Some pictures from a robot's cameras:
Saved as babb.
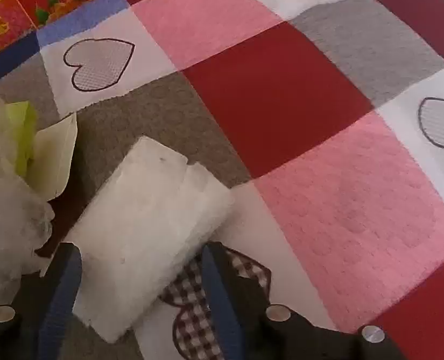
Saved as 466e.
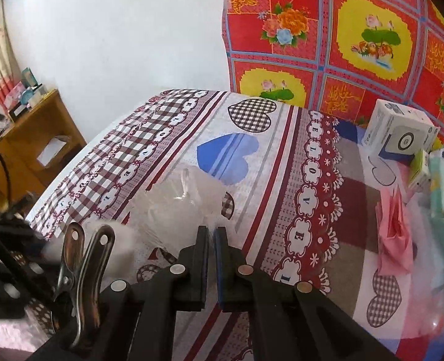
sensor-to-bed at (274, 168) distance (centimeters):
19.8
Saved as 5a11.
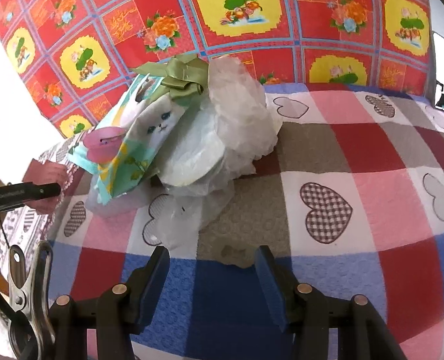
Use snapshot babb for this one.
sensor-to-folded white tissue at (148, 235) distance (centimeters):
12.3
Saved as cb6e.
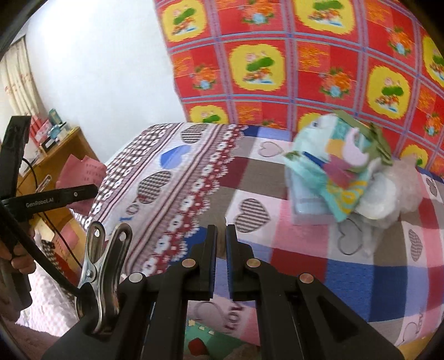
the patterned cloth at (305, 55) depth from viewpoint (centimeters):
22.5
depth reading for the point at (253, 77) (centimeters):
30.8
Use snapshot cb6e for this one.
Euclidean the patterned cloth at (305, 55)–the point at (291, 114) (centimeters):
14.3
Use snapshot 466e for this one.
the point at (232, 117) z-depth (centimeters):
26.7
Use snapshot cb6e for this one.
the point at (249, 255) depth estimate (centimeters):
8.6
